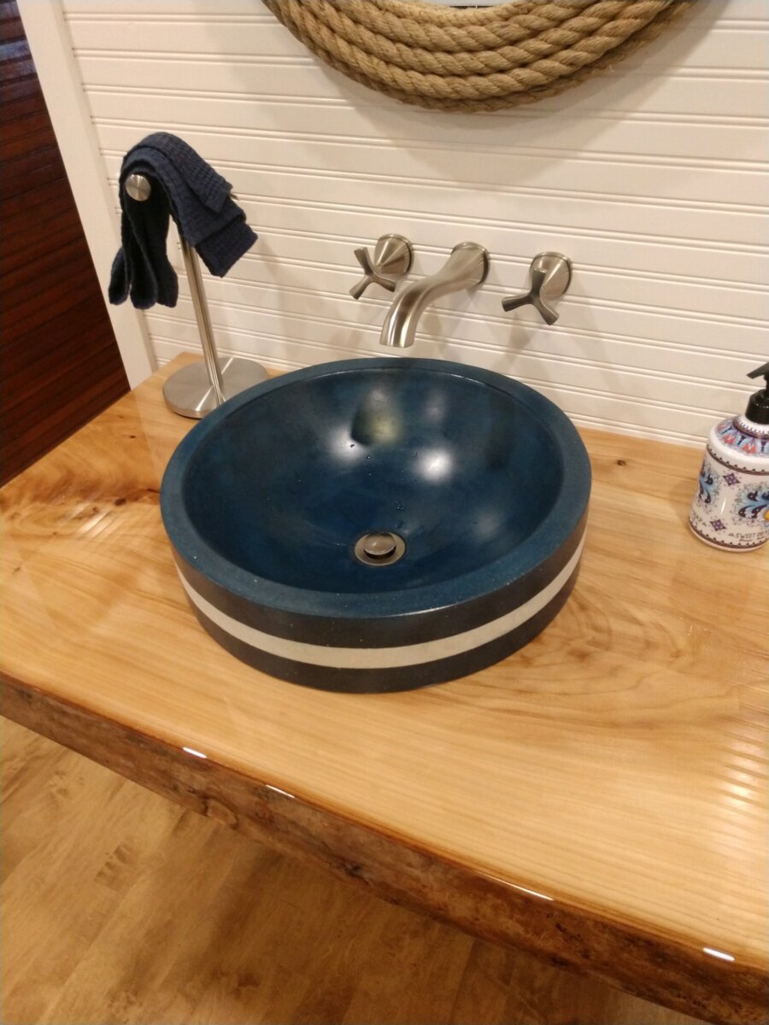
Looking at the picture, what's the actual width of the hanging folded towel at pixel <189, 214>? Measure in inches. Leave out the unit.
5.7

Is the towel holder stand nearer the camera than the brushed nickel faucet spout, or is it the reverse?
brushed nickel faucet spout

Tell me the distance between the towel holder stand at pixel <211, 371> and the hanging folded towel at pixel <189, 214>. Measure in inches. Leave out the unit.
8.3

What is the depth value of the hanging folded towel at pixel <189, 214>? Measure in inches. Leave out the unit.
40.5

